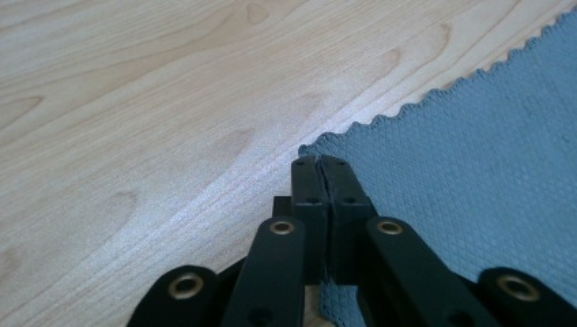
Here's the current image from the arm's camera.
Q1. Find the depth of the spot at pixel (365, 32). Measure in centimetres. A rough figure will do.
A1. about 15 cm

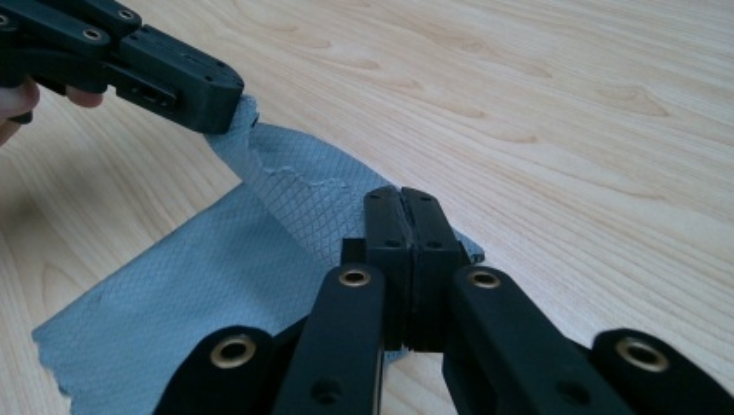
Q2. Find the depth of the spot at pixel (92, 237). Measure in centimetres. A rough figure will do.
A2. about 20 cm

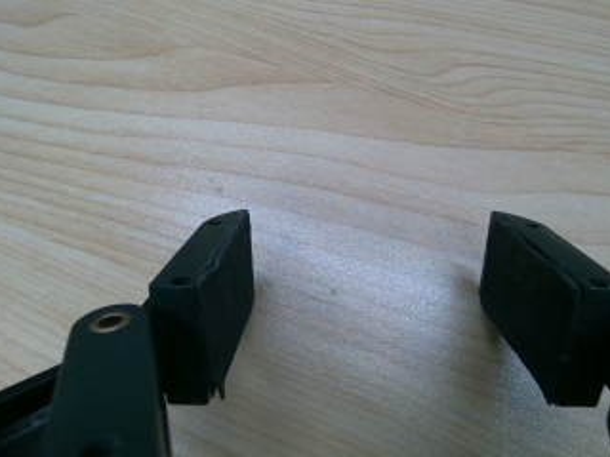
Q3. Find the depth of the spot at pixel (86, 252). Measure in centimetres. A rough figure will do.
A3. about 12 cm

